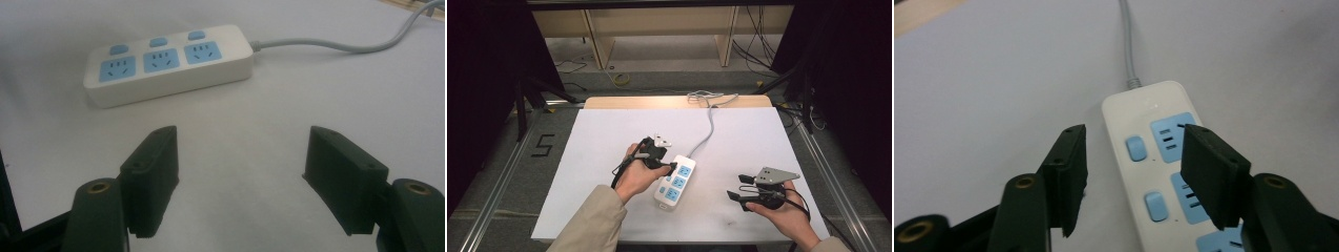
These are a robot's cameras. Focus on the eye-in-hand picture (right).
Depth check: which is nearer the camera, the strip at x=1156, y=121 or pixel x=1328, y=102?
The strip at x=1156, y=121 is nearer.

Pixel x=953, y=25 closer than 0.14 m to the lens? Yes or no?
No.

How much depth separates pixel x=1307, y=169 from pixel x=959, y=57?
Just about 0.057 m.

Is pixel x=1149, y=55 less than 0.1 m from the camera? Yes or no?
No.

